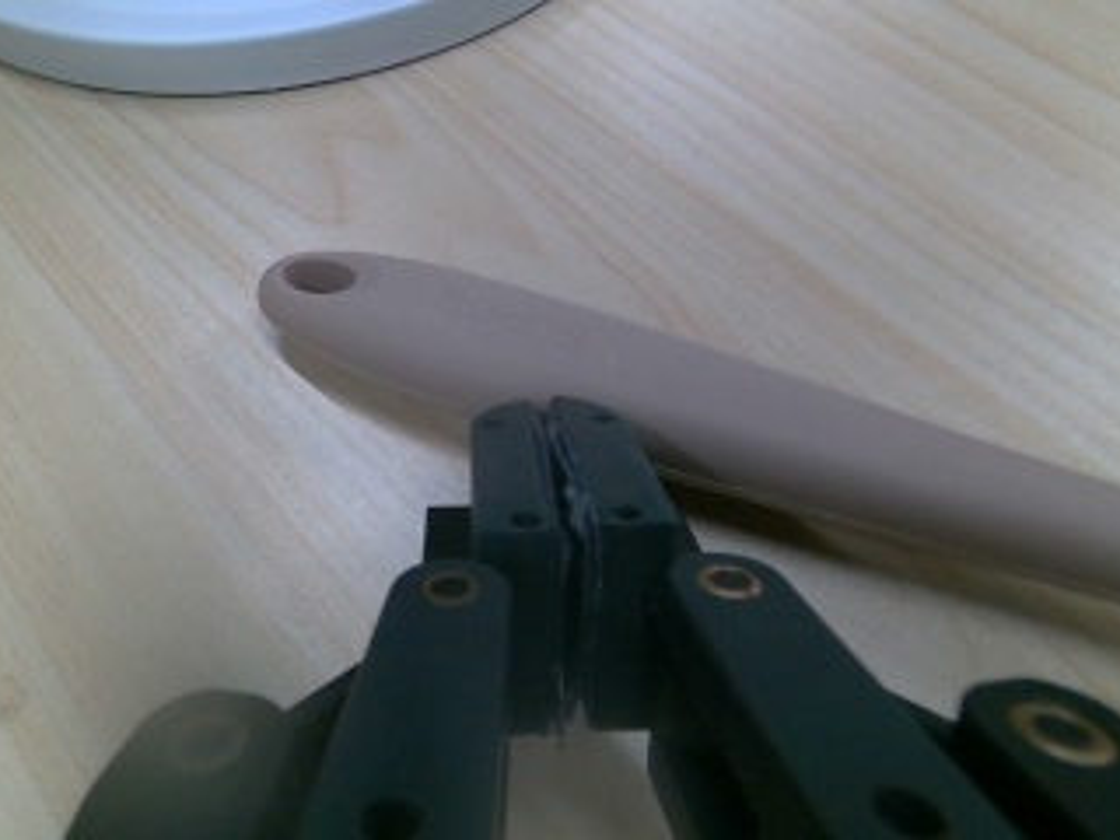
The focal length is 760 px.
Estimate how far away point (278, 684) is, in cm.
10.3
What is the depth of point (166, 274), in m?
0.137
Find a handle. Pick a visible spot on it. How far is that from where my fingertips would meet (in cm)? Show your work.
Where the fingertips would meet: at (534, 478), depth ≈ 11.2 cm
Handle: at (789, 435), depth ≈ 8.9 cm
Forward = object depth - fingertip depth = 8.9 - 11.2 = -2.3 cm
Right of the fingertips ≈ 2.8 cm
Down from the fingertips ≈ -0.7 cm
Distance = √(forward² + right² + down²) = √((-2.3)² + 2.8² + (-0.7)²) = 3.7 cm
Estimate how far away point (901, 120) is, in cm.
14.3
